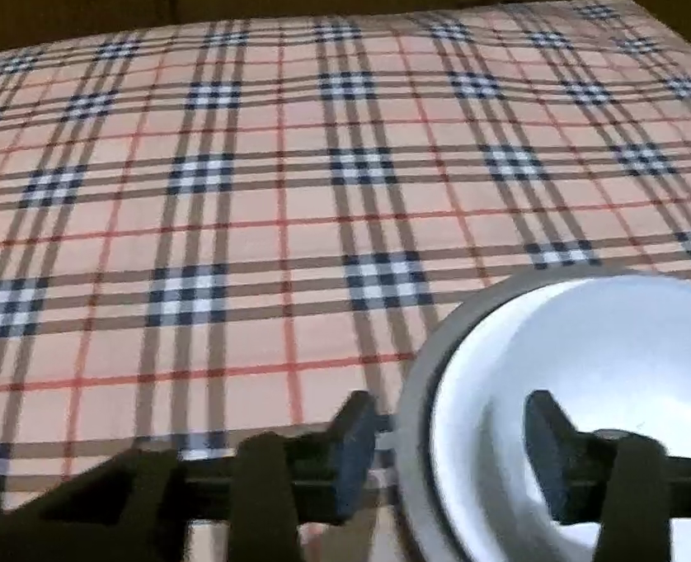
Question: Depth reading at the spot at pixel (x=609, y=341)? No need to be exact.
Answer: 20 cm

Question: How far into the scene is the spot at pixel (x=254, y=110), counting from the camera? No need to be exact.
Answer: 43 cm

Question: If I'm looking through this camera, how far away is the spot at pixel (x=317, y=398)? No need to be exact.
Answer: 26 cm

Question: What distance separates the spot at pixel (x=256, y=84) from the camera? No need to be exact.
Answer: 46 cm

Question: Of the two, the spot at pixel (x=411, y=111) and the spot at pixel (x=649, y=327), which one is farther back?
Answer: the spot at pixel (x=411, y=111)

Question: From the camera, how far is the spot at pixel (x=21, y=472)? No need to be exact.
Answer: 23 cm

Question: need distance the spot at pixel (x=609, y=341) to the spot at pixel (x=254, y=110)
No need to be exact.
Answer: 32 cm

